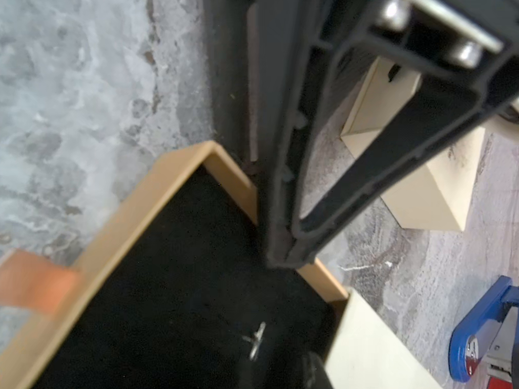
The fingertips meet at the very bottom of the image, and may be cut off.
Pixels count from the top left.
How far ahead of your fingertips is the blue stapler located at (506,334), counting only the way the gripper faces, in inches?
5.1
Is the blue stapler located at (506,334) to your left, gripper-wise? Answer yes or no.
No.
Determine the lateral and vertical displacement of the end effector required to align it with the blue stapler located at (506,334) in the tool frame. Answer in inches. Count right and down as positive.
[6.9, 5.2]
